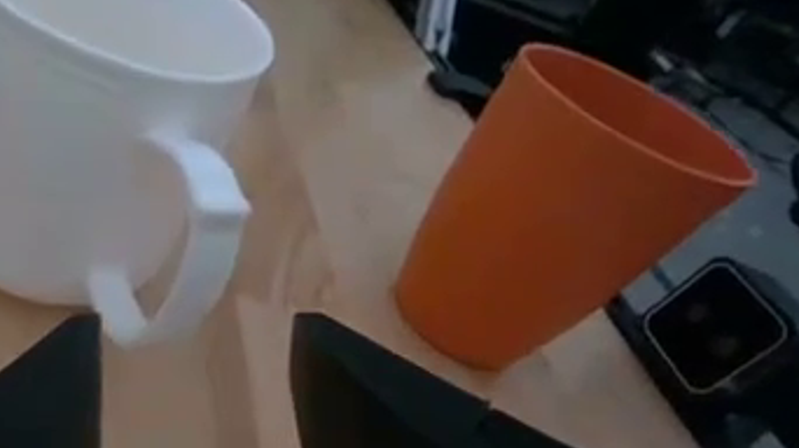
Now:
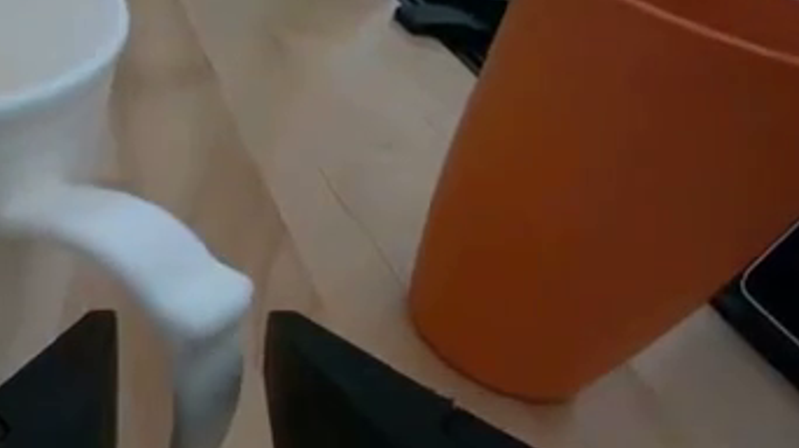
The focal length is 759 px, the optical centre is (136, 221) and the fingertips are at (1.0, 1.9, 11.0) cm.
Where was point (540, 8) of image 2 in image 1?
[512, 100]
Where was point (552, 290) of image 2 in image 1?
[494, 289]
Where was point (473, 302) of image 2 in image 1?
[441, 291]
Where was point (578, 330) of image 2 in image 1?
[508, 318]
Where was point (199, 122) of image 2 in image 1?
[263, 134]
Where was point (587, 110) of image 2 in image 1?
[529, 174]
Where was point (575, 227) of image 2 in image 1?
[513, 249]
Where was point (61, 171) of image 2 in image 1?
[189, 127]
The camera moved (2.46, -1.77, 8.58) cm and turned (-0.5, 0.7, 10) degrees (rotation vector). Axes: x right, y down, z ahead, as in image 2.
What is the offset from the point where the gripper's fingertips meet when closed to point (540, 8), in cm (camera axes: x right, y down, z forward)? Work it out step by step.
Same point in image 1: (512, 100)
Lens distortion: small
Without the rotation = (512, 100) rotated by (0.5, -0.7, -10) degrees = (474, 32)
Disparity in x = 474 − 540 = -66 px
Pixels from centre = 474 − 136 = 338 px
Depth = (focal length × move right − pixels from centre × move ahead) ÷ disparity = (759 × 2.46 − 338 × 8.58) ÷ (-66) = (1867.14 − 2900.04) ÷ (-66) = -1032.9 ÷ (-66) = 15.7 cm
Right of the camera = (x − centre x) × depth ÷ focal length = (540 − 136) × 15.7 ÷ 759 = 8.4 cm
Down from the camera = (y − centre y) × depth ÷ focal length = (8 − 221) × 15.7 ÷ 759 = -4.4 cm
Offset = (right, down, depth) − fingertips = (8.4, -4.4, 15.7) − (1.0, 1.9, 11.0) = (7.4, -6.3, 4.7) cm
Between the fingers? no
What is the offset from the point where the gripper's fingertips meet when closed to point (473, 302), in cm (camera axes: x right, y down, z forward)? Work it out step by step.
Same point in image 1: (441, 291)
Lens distortion: small
Without the rotation = (441, 291) rotated by (0.5, -0.7, -10) degrees = (437, 231)
Disparity in y = 231 − 302 = -71 px
Pixels from centre = 231 − 221 = 10 px
Depth = (focal length × move down − pixels from centre × move ahead) ÷ disparity = (759 × (-1.77) − 10 × 8.58) ÷ (-71) = (-1343.43 − 85.8) ÷ (-71) = -1429.23 ÷ (-71) = 20.1 cm
Right of the camera = (x − centre x) × depth ÷ focal length = (473 − 136) × 20.1 ÷ 759 = 8.9 cm
Down from the camera = (y − centre y) × depth ÷ focal length = (302 − 221) × 20.1 ÷ 759 = 2.1 cm
Offset = (right, down, depth) − fingertips = (8.9, 2.1, 20.1) − (1.0, 1.9, 11.0) = (7.9, 0.2, 9.1) cm
Between the fingers? no
